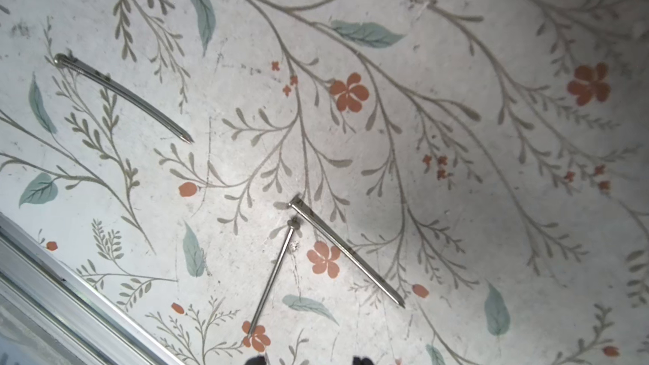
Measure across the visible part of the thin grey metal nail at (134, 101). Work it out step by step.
Real size ≈ 7.5 cm
Opposite edges: (55, 55), (188, 133)
Size in the image = √((188 - 55)² + (133 - 55)²) = 154 px
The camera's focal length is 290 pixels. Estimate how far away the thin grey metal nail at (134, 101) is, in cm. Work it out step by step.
Depth = focal length · real size / size in the image = 290 · 7.5 / 154 = 14.1 cm
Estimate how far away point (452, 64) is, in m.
0.114
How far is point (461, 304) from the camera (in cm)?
13.9
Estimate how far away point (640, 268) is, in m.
0.121
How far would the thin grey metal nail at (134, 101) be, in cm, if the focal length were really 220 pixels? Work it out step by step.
Depth = focal length · real size / size in the image = 220 · 7.5 / 154 = 10.7 cm
